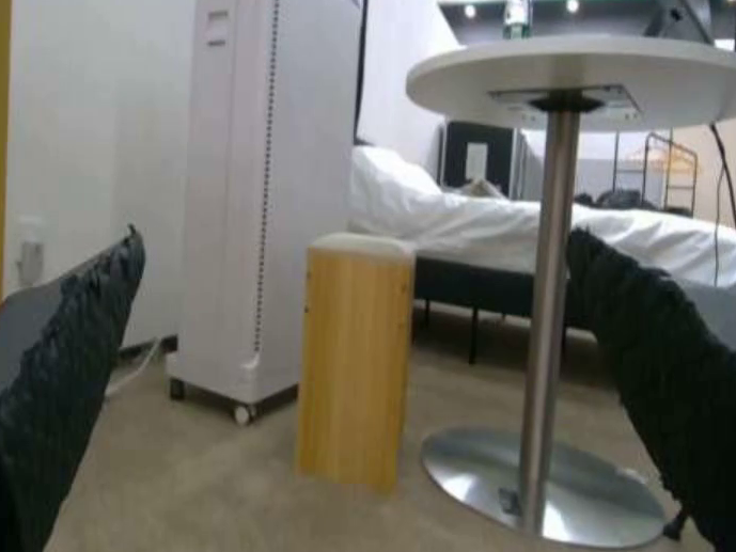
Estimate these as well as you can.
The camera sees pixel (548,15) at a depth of 258 inches.
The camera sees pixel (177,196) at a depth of 72 inches.
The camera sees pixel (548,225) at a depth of 48 inches.
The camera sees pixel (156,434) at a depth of 49 inches.
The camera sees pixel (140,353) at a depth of 68 inches.
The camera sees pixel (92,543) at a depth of 33 inches.
